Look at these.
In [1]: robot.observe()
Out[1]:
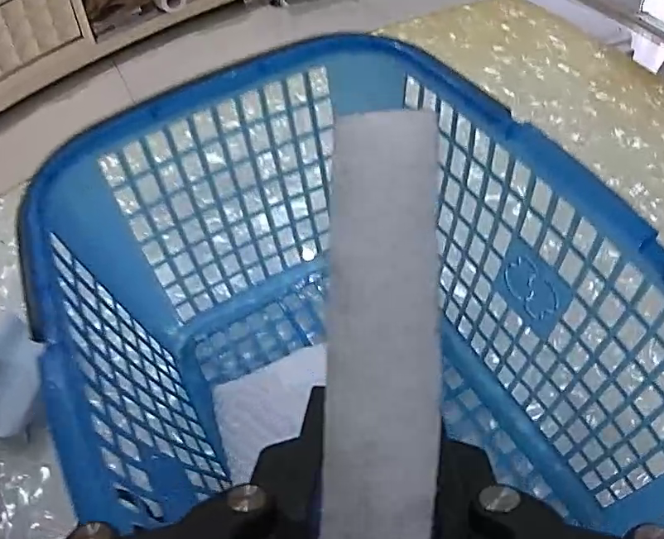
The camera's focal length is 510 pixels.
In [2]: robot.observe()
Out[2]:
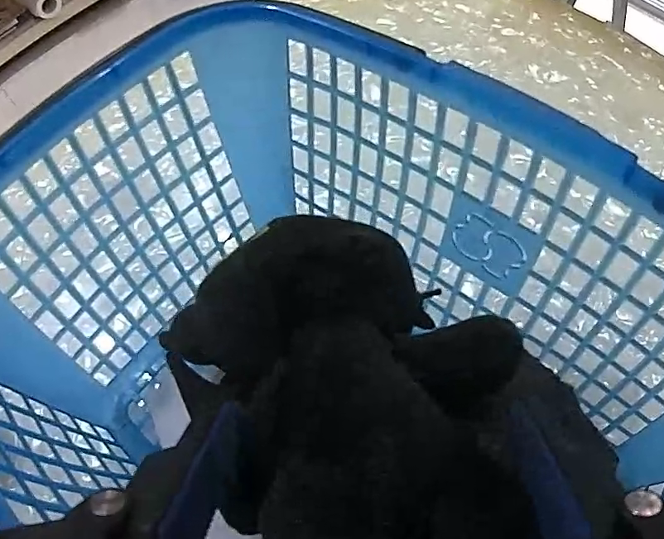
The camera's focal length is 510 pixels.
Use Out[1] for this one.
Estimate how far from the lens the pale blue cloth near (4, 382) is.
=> Roughly 25 centimetres.
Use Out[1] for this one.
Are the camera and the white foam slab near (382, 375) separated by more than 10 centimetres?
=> No.
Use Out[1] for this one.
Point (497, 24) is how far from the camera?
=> Roughly 47 centimetres.
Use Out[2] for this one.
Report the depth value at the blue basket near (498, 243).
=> Roughly 16 centimetres.
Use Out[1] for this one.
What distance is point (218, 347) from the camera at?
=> Roughly 27 centimetres.
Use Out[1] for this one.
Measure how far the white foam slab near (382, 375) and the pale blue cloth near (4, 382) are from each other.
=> Roughly 27 centimetres.
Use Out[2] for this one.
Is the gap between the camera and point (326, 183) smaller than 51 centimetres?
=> Yes.
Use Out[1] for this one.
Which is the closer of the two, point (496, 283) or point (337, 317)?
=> Point (337, 317).
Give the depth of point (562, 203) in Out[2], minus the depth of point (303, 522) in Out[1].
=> 6 centimetres.
